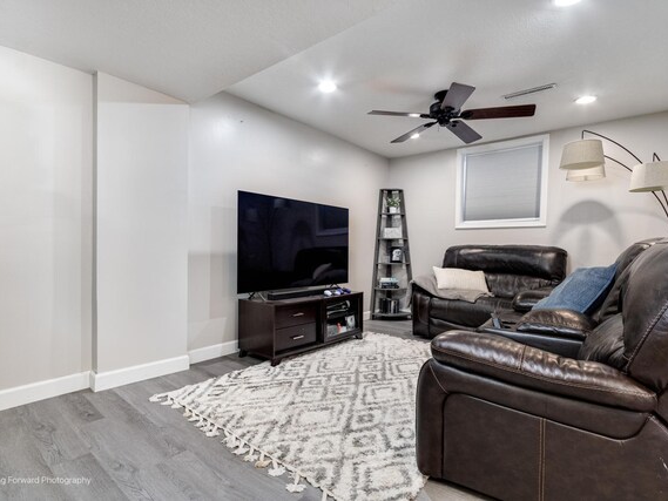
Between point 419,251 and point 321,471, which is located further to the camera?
point 419,251

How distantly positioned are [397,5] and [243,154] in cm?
200

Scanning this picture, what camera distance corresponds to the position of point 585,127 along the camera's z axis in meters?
4.10

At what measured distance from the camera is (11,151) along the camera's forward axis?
2.24 metres

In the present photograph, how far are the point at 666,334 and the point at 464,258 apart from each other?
12.0 feet

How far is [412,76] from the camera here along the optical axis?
9.70 feet

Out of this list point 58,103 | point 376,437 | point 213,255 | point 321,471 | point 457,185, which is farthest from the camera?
point 457,185

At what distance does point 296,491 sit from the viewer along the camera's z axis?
147cm

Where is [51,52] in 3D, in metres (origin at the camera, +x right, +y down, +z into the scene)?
(-1.84, -1.29, 2.28)

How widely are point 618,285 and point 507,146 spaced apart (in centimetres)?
312

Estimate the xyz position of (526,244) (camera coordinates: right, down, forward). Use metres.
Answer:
(2.47, -0.08, 4.47)

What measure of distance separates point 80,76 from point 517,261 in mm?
4593

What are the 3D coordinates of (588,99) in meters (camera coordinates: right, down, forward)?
(2.44, -1.45, 3.34)

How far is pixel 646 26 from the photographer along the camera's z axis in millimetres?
2240

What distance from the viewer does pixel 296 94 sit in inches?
132

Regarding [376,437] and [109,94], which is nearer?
[376,437]

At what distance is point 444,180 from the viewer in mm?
5145

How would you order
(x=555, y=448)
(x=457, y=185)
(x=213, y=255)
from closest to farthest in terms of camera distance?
(x=555, y=448) → (x=213, y=255) → (x=457, y=185)

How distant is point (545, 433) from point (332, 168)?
12.7 ft

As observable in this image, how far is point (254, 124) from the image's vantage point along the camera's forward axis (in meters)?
3.63

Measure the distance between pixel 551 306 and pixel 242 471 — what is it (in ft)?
7.00

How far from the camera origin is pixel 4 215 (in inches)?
87.1

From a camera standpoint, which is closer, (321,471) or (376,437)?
(321,471)
